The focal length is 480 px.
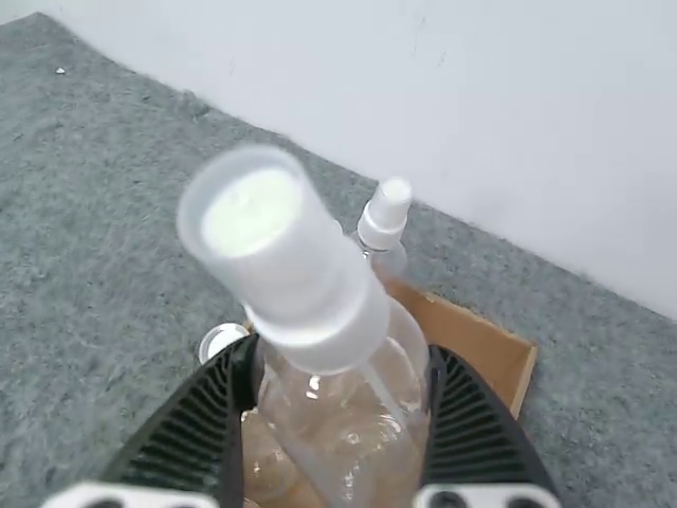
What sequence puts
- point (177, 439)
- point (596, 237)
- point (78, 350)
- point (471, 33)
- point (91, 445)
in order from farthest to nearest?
point (596, 237), point (471, 33), point (78, 350), point (91, 445), point (177, 439)

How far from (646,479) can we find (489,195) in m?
0.288

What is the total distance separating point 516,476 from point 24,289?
428 mm

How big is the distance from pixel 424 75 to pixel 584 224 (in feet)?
0.707

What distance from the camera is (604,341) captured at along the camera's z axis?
42.8cm

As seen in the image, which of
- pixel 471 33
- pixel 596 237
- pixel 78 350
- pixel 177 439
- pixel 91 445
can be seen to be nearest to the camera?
pixel 177 439

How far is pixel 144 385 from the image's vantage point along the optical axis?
34.9 cm

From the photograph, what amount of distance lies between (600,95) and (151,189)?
16.73 inches

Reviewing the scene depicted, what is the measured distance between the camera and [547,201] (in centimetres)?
48.1

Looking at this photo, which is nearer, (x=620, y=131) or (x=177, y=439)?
(x=177, y=439)

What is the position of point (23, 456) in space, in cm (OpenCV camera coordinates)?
(-20.5, 12.7, 30.0)

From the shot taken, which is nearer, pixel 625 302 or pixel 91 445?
pixel 91 445

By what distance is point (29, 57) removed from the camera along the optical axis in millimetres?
615

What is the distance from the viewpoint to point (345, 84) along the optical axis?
20.24 inches

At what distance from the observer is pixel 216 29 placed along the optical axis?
1.820 feet

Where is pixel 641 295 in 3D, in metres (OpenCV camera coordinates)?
(0.300, 0.042, 0.491)

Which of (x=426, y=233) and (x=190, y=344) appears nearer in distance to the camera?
(x=190, y=344)

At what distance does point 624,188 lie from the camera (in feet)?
1.428

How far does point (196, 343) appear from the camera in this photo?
381mm

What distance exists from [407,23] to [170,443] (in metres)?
0.438

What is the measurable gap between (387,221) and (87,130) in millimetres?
423

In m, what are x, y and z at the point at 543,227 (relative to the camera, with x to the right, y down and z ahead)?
(0.204, -0.029, 0.500)

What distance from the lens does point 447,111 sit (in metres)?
0.474
